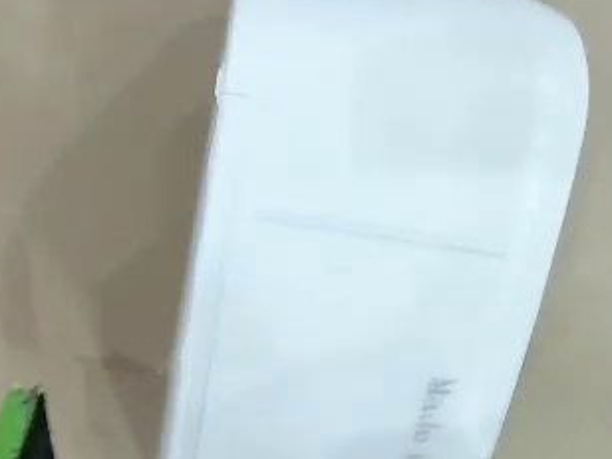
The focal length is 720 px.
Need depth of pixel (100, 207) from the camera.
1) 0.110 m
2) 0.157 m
2
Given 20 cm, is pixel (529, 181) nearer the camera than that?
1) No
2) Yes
2
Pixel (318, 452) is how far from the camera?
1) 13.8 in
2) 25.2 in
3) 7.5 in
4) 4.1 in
4
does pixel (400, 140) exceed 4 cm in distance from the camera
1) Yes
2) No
1
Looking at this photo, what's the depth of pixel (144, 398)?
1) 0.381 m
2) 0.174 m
2
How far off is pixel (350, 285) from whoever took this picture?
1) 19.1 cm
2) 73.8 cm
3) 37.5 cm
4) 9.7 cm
4
